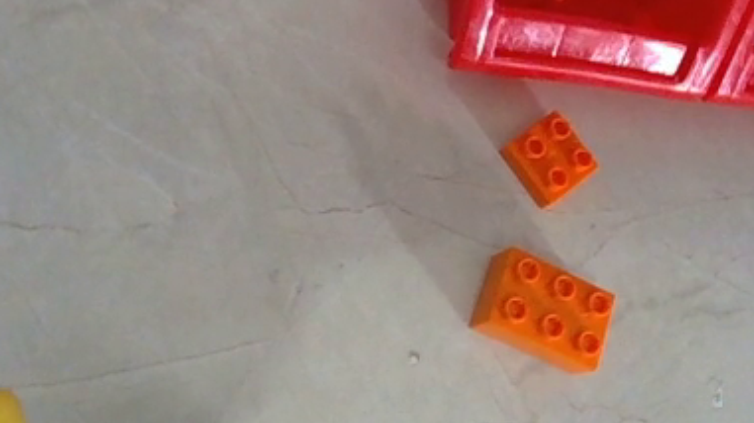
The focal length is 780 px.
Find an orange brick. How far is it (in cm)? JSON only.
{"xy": [543, 311], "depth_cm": 29.5}
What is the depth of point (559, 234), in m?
0.331
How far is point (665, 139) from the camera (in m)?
0.367
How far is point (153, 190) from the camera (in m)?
0.284
